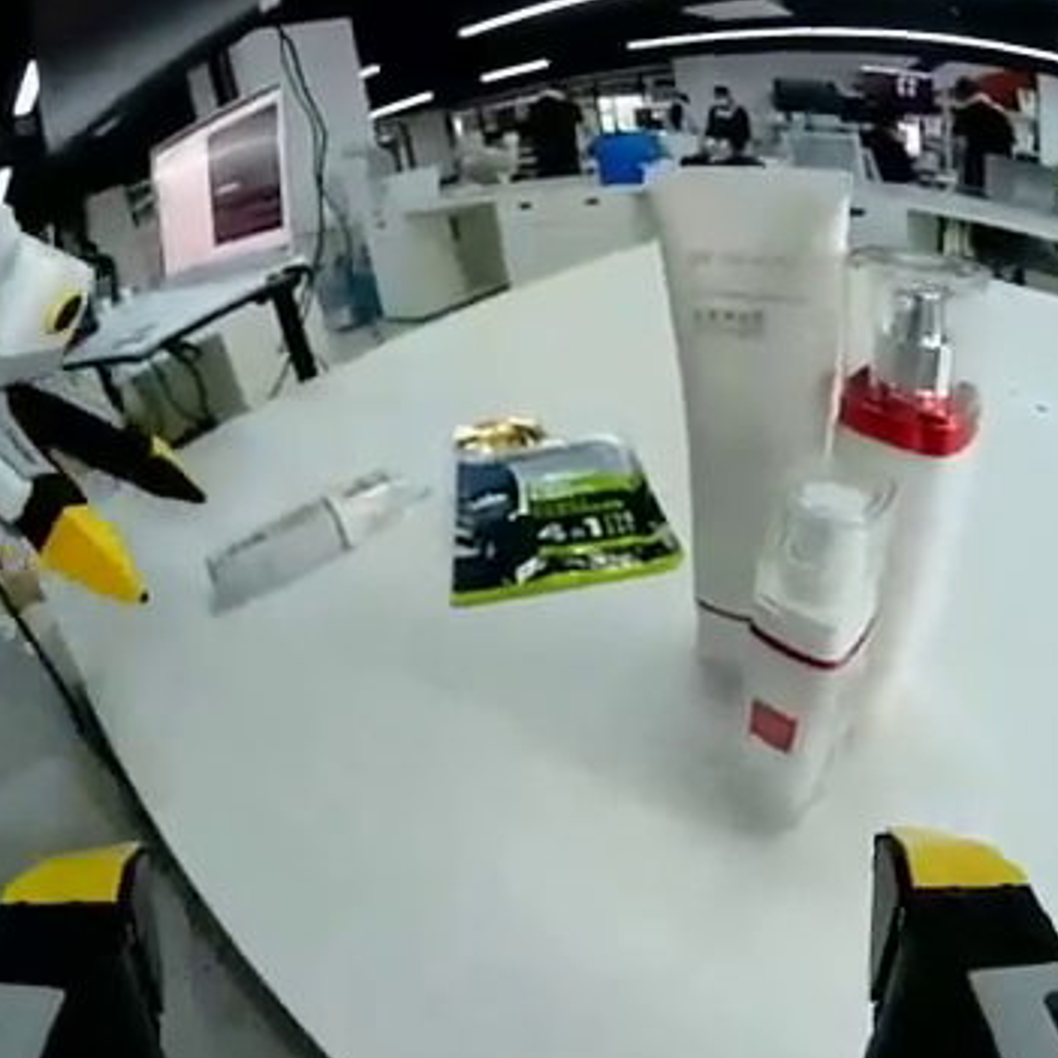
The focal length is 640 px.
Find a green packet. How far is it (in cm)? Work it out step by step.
Position in the image: (553, 510)
Opposite edges: (456, 518), (664, 518)
Apparent span = 664 - 456 = 208 px
True span ≈ 12.2 cm
Depth = focal length × true span / apparent span = 640 × 12.2 / 208 = 37.5 cm
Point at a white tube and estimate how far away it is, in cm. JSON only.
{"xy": [752, 236], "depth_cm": 15.3}
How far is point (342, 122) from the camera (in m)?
3.532
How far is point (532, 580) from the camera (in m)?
0.322
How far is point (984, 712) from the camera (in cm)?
20.2
